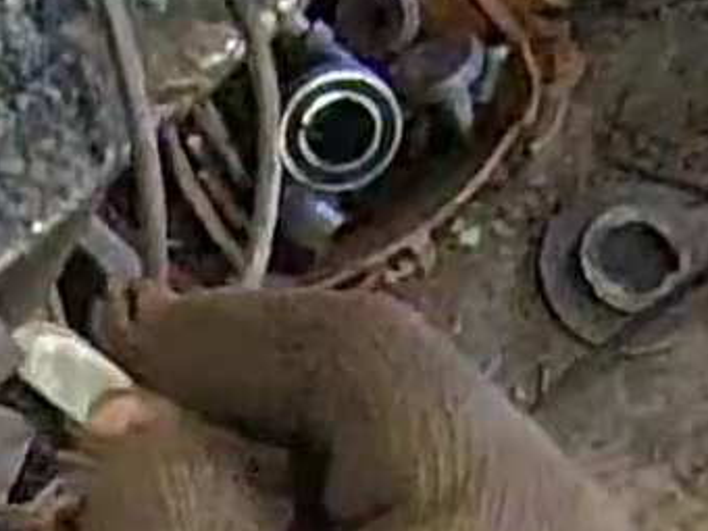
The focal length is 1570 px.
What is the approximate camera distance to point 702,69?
129.4cm

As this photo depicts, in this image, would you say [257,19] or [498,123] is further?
[498,123]

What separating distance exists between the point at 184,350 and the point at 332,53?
0.85 meters

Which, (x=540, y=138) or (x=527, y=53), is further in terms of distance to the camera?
(x=540, y=138)

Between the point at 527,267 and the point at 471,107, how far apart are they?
0.626 feet

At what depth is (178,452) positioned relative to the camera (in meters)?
0.25

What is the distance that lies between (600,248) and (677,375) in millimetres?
120

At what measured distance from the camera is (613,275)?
47.98 inches

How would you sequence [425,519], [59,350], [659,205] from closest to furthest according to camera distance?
[425,519]
[59,350]
[659,205]

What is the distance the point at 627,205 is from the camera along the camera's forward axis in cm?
124.6

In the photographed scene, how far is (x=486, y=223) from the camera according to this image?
125.5 cm

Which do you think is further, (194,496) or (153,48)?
(153,48)

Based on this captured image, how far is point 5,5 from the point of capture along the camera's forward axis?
0.36m

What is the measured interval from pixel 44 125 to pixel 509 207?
923mm

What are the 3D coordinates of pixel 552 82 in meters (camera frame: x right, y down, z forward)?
(0.142, -0.131, 1.133)

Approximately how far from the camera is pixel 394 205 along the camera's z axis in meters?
1.12

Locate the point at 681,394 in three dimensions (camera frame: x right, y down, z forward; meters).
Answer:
(0.260, 0.103, 1.251)

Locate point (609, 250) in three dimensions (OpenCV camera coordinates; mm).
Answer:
(200, -11, 1237)

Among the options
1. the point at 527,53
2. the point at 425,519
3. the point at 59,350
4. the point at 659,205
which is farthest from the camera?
the point at 659,205

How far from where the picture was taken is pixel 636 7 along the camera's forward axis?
4.353ft

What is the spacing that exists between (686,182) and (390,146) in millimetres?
285

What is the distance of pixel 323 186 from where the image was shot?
3.565ft

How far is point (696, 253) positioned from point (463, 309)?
18.7 centimetres
